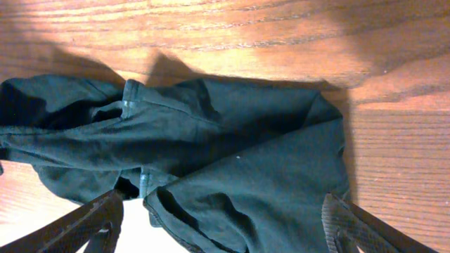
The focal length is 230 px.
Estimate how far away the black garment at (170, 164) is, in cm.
19.5
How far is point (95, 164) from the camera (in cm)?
18.9
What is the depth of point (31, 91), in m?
0.21
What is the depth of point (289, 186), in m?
0.17
